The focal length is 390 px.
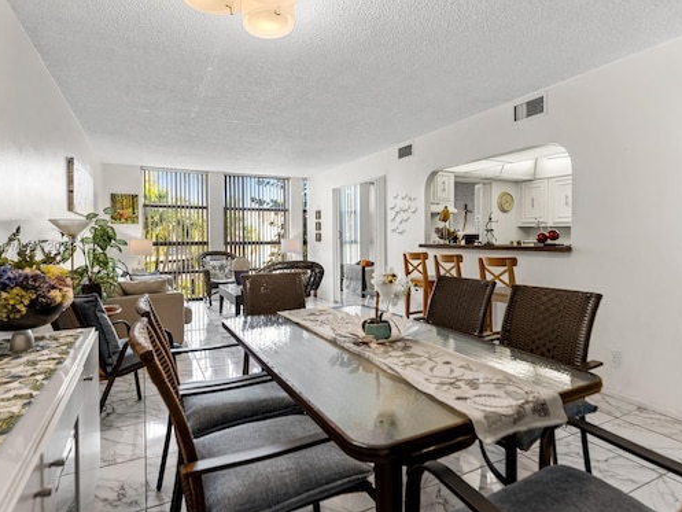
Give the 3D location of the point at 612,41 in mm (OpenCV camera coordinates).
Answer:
(1849, -1461, 2667)

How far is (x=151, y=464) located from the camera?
221cm

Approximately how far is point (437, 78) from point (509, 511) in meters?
3.08

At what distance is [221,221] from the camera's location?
8164mm

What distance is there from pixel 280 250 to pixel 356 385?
726 cm

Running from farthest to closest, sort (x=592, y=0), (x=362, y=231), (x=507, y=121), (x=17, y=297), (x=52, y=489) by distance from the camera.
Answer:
(x=362, y=231) → (x=507, y=121) → (x=592, y=0) → (x=17, y=297) → (x=52, y=489)

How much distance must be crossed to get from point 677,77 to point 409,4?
1.94 m

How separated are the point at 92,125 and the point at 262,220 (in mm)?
4358

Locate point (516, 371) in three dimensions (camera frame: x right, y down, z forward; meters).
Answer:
(0.69, 0.45, 1.56)

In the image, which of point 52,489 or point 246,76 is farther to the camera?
point 246,76

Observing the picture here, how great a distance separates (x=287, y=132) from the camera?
4.94 metres

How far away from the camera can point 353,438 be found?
1.08 metres

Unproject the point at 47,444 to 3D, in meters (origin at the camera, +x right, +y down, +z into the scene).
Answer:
(-0.74, 0.47, 1.00)

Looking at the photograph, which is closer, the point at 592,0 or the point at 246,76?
the point at 592,0

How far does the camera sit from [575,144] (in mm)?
3269

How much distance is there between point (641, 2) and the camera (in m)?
2.21

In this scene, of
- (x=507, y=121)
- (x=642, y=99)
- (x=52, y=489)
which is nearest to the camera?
(x=52, y=489)

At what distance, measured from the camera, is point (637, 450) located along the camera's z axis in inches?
45.4

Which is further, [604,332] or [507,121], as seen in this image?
[507,121]

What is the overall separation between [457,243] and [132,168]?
606 centimetres

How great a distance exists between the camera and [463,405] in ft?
4.04

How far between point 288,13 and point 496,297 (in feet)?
9.46

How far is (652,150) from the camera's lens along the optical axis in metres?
2.79
